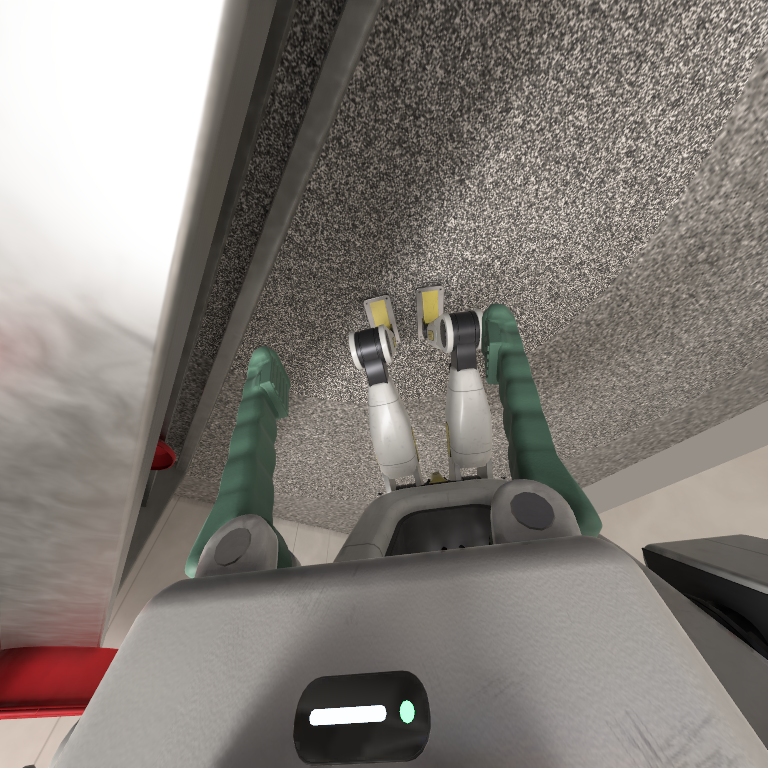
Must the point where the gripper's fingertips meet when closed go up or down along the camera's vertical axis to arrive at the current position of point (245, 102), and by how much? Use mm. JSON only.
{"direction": "up", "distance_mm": 117}

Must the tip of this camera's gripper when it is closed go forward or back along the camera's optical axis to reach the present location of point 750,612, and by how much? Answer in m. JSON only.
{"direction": "forward", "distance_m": 0.066}

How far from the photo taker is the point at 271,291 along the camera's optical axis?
1.046 metres

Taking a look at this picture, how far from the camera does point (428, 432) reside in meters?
1.629

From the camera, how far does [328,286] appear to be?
104.2cm

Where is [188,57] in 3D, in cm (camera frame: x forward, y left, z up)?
(10.9, 7.7, 12.9)

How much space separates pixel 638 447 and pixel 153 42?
2.523 m

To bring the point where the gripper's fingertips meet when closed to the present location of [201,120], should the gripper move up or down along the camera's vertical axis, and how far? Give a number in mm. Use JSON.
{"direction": "up", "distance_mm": 93}

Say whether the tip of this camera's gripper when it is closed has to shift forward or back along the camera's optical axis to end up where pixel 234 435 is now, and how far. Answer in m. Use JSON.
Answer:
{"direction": "back", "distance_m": 0.062}

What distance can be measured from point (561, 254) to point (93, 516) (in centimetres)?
136.3

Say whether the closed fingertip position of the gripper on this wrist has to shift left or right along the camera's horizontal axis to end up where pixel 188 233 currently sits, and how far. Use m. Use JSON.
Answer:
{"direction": "left", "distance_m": 0.104}

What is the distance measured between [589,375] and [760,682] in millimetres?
1449

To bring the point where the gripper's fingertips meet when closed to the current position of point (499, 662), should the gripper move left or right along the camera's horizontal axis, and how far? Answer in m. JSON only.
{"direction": "right", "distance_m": 0.019}

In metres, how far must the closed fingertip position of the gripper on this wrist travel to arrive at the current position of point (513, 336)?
0.077

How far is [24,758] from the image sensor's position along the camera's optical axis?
111.7 centimetres

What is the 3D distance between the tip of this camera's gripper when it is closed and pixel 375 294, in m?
0.952

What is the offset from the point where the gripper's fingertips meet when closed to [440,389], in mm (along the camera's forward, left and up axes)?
(1233, -292, -51)

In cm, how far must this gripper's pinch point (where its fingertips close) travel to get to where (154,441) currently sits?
28.1

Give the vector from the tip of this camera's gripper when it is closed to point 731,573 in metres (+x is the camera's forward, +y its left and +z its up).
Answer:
(0.078, -0.323, -0.198)

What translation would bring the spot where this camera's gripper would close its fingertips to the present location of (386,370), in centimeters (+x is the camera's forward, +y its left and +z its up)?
(50.9, -0.9, 1.1)
